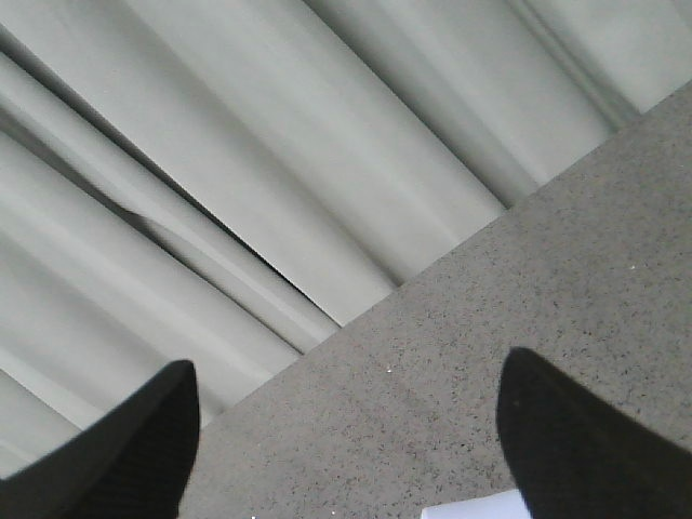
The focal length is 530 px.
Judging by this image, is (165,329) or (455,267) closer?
(455,267)

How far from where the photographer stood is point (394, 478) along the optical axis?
44.7 centimetres

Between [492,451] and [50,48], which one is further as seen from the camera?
[50,48]

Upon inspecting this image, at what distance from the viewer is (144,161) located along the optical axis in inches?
24.83

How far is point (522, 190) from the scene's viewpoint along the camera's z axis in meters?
0.620

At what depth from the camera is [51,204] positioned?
0.642 metres

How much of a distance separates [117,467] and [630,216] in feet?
1.585

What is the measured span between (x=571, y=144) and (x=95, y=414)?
756 millimetres

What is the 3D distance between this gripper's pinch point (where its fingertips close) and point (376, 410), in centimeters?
43.6

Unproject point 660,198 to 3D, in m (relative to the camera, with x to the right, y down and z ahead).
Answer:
(0.265, -0.043, 0.456)

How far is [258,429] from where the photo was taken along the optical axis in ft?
2.242

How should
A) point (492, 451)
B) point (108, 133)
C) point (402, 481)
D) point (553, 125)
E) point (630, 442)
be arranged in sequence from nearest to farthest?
point (630, 442), point (492, 451), point (402, 481), point (553, 125), point (108, 133)

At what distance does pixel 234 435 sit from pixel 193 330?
0.505 feet

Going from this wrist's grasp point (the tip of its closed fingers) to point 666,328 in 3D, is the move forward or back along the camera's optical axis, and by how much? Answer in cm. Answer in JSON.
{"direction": "forward", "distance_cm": 24.6}

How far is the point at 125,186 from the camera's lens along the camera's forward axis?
63.1 centimetres

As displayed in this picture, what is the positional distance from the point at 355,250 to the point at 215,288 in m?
0.200

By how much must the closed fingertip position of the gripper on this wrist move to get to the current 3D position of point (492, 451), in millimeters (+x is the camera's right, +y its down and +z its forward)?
(105, 118, 276)

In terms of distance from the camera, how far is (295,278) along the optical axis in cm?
68.1

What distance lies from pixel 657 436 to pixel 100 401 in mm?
844

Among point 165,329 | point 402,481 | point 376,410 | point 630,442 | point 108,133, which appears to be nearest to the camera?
point 630,442

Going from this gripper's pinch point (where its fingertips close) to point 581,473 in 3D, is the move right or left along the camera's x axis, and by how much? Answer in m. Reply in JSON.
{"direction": "right", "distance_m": 0.034}

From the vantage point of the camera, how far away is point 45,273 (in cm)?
73.1

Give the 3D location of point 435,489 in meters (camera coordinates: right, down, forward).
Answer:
(0.065, 0.184, 0.407)

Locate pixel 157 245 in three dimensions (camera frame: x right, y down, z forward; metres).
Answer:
(-0.251, -0.003, 0.693)

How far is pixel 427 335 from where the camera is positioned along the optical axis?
1.838ft

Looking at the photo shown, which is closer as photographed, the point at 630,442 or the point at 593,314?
the point at 630,442
